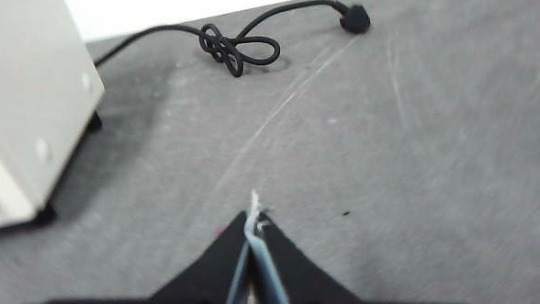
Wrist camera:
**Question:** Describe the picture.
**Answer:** A gripper's dark jaws point over a scuffed grey surface, with part of a pale boxy appliance at the left and its black power cord and plug lying at the top.

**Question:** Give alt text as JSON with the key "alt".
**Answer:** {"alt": "Wrist camera view of a grey surface with a pale boxy appliance and a looped black cord ending in a plug"}

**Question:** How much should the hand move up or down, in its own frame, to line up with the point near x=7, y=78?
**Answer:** I'd say 0.5 cm up.

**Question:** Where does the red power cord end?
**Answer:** The cord is black; its plug is at the top right.

